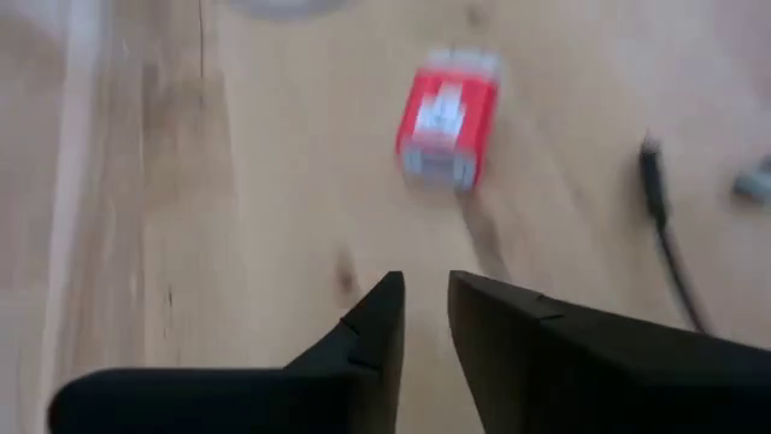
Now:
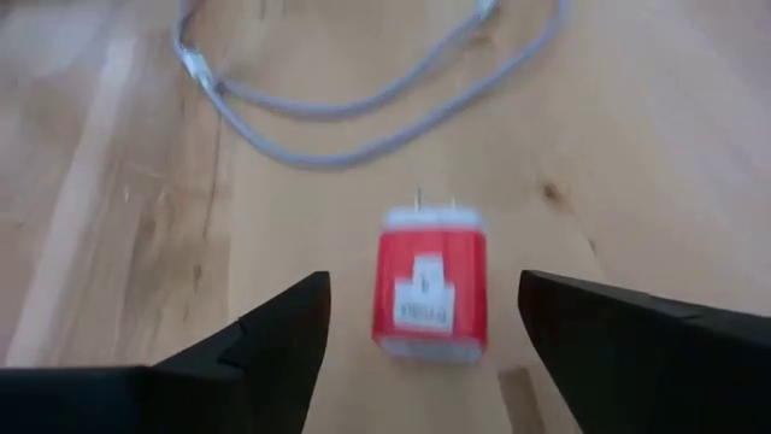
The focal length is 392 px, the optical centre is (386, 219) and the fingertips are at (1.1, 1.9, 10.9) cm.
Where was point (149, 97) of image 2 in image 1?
out of view
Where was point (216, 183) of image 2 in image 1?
[203, 29]
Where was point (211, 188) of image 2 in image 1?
[199, 33]
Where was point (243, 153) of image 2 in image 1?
[223, 3]
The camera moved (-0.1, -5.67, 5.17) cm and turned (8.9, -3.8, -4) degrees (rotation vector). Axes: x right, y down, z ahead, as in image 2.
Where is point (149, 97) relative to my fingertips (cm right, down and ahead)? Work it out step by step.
Same point in image 1: out of view, so can't triangulate
Estimated depth ≈ 21.1 cm
Right of the camera ≈ -12.9 cm
Down from the camera ≈ -6.7 cm
From the fingertips = (right, down, depth) − fingertips = (-12.9, -6.7, 21.1) − (1.1, 1.9, 10.9) = (-14.0, -8.6, 10.2) cm
Between the fingers? no
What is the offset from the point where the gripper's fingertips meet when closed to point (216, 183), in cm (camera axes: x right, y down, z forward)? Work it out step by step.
Same point in image 1: (203, 29)
Lens distortion: small
Without the rotation = (203, 29) rotated by (-8.9, 3.8, 4) degrees = (254, 93)
Parallax in y = 93 − 183 = -90 px
Pixels from centre = 93 − 219 = -126 px
Depth = (focal length × move down − pixels from centre × move ahead) / parallax = (392 × (-5.67) − (-126) × 5.17) / (-90) = (-2222.64 − (-651.42)) / (-90) = -1571.22 / (-90) = 17.5 cm
Right of the camera = (x − centre x) × depth / focal length = (216 − 386) × 17.5 / 392 = -7.6 cm
Down from the camera = (y − centre y) × depth / focal length = (183 − 219) × 17.5 / 392 = -1.6 cm
From the fingertips = (right, down, depth) − fingertips = (-7.6, -1.6, 17.5) − (1.1, 1.9, 10.9) = (-8.7, -3.5, 6.6) cm
Between the fingers? no
